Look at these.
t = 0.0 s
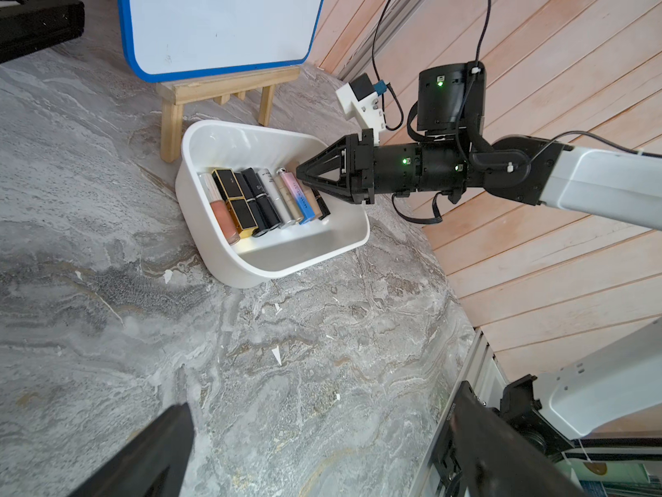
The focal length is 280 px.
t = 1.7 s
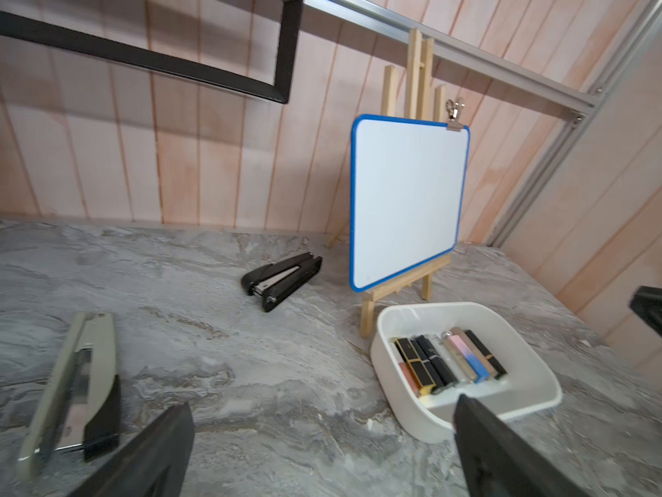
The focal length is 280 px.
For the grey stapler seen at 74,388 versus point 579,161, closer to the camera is the grey stapler seen at 74,388.
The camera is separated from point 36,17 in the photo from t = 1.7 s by 34.1 cm.
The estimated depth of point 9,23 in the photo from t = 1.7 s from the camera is 26.3 cm.
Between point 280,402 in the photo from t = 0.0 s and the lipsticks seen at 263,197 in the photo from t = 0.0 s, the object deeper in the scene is the lipsticks seen at 263,197 in the photo from t = 0.0 s.
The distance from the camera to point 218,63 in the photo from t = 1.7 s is 42.8 cm.
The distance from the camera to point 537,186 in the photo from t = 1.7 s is 76.0 cm.
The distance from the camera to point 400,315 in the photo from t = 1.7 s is 40.6 cm.
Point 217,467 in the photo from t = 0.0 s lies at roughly 21.3 cm from the camera.
